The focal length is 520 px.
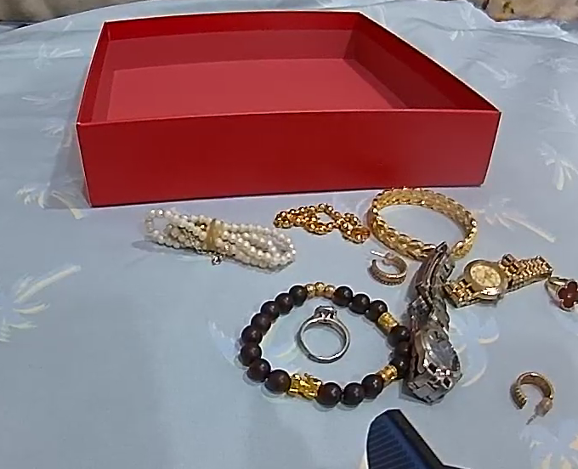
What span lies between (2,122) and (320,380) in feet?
1.066

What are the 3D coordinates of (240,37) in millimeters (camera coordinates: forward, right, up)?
(459, -37, 181)

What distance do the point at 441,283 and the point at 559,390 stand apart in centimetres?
7.2

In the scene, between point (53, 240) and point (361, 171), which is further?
point (361, 171)

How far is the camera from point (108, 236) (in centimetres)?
24.5

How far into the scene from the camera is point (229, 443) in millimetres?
160

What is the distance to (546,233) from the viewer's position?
11.13 inches

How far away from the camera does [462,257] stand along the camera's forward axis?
25.5cm

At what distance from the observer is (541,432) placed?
172mm

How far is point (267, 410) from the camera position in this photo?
0.564ft

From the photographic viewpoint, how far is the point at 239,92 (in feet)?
1.337

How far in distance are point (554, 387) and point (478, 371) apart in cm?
3.6

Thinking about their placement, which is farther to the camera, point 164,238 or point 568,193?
point 568,193

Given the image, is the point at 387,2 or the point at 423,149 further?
the point at 387,2

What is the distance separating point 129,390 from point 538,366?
0.165 meters

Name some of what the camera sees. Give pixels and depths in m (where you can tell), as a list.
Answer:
- pearl bracelet [221, 239]
- gold hoop earring [531, 392]
- empty red box [289, 148]: 0.271 m
- silver ring [325, 341]

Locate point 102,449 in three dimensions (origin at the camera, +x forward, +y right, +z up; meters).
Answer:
(0.151, -0.058, -0.070)

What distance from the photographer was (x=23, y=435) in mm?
149
